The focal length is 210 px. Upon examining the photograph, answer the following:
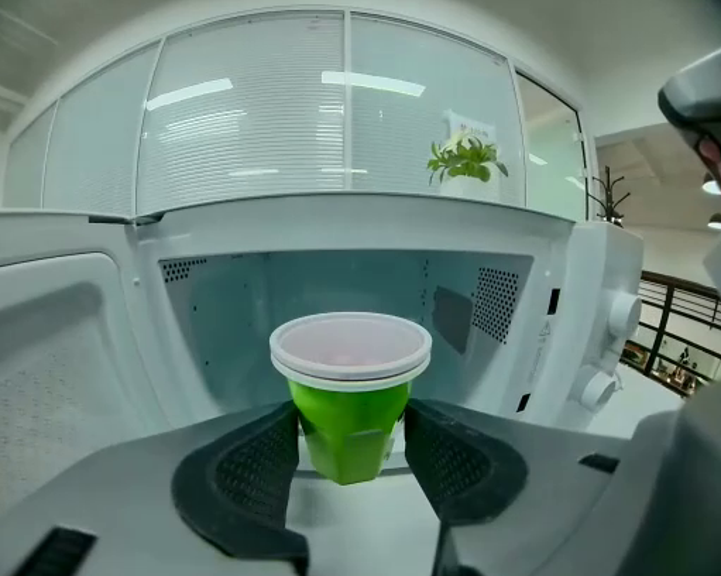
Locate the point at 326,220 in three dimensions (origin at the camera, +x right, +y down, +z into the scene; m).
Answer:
(-0.020, -0.040, 0.124)

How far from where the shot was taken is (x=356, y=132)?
3.012 feet

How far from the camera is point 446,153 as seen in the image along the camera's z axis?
0.942 feet

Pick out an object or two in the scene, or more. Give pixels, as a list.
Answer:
- green cup (350, 372)

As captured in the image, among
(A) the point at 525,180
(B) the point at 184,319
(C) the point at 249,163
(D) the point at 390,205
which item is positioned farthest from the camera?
(A) the point at 525,180

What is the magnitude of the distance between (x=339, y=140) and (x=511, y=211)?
1041 mm

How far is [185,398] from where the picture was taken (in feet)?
0.476

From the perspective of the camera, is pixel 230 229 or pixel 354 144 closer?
pixel 230 229

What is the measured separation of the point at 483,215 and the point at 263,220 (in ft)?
0.459

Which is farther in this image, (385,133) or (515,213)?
(385,133)

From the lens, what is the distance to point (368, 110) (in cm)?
90.4

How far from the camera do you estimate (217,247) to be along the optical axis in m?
0.125

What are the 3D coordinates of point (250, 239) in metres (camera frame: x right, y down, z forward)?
(-0.070, -0.032, 0.125)

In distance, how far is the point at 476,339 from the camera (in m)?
0.211

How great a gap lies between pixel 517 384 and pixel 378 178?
1.028m

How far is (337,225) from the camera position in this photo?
125mm

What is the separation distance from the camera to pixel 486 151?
269mm

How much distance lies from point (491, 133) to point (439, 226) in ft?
4.830
